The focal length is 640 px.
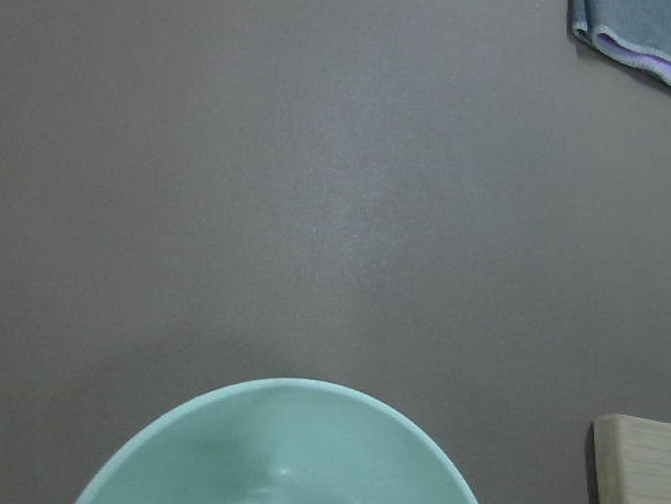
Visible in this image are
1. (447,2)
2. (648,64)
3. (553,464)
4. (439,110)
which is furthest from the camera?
(648,64)

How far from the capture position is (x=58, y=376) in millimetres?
228

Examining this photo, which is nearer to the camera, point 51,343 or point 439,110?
point 51,343

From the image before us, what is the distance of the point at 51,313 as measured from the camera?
0.776 ft

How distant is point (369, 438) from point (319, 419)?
0.060ft

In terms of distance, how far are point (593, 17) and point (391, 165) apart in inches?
7.41

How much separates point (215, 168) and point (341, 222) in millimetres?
61

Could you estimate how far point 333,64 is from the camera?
0.331m

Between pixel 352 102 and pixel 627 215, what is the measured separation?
6.71 inches

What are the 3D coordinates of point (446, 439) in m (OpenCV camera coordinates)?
(0.047, 0.080, 0.269)

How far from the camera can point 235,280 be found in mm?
266

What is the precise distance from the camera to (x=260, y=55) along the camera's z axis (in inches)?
12.50

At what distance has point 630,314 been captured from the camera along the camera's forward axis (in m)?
0.333

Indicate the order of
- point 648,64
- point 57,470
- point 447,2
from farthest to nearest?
point 648,64, point 447,2, point 57,470

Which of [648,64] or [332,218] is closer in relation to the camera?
[332,218]

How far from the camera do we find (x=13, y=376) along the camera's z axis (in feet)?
0.734

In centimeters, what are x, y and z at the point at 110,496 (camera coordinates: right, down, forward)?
(-6.2, 6.7, 17.4)

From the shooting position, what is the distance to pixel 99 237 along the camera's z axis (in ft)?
0.834

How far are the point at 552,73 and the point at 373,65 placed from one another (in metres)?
0.120

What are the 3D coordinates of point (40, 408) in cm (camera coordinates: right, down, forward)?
(-10.3, 5.4, 22.2)

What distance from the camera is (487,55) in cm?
37.4

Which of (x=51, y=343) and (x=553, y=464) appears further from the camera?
(x=553, y=464)

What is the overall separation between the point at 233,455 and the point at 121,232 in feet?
0.337
